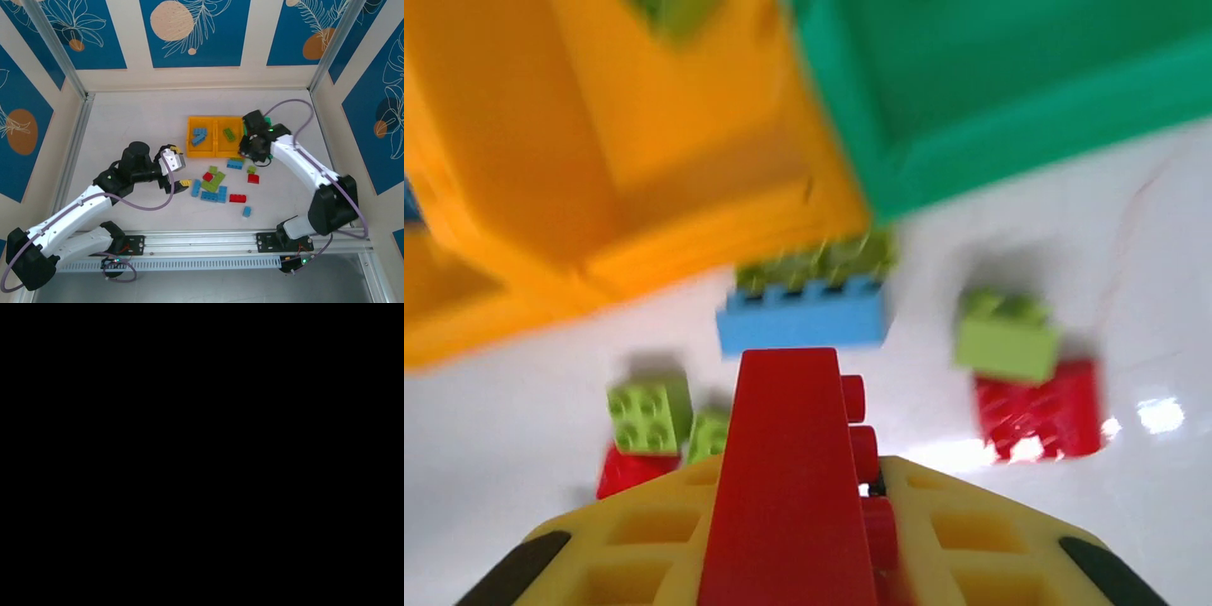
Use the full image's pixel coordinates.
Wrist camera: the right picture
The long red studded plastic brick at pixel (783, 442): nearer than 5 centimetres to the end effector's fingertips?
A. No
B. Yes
B.
